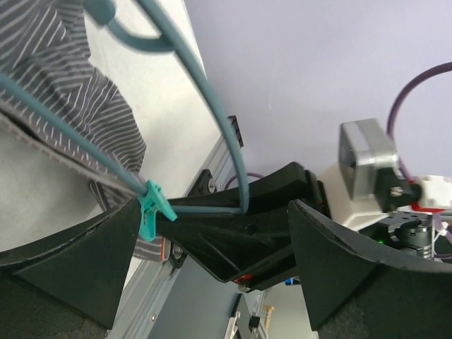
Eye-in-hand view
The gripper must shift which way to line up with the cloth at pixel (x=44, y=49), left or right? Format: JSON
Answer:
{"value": "left"}
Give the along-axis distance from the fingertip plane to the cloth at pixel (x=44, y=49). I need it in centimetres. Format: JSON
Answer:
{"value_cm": 14.9}
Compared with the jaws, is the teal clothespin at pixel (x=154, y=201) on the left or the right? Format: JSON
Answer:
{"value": "left"}
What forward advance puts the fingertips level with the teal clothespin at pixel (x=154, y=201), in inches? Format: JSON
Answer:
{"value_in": 1.1}
